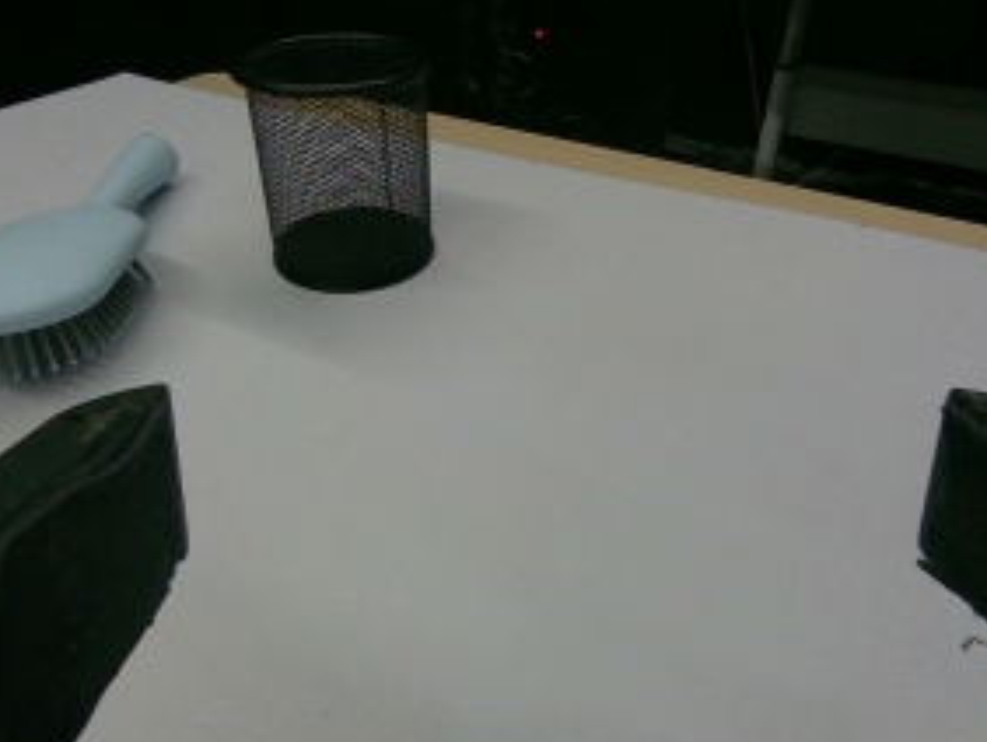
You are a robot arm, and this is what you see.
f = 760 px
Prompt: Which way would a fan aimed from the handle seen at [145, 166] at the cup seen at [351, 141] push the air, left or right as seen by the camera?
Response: right

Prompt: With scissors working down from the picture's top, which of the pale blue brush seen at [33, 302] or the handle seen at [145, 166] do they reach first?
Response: the handle

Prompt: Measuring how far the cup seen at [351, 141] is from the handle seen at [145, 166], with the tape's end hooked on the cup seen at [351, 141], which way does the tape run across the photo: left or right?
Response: left

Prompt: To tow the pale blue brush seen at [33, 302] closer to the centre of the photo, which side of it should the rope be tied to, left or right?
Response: right

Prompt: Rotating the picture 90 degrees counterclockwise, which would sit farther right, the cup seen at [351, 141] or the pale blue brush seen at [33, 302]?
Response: the pale blue brush

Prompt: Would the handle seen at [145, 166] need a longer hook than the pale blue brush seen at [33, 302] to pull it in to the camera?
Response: yes

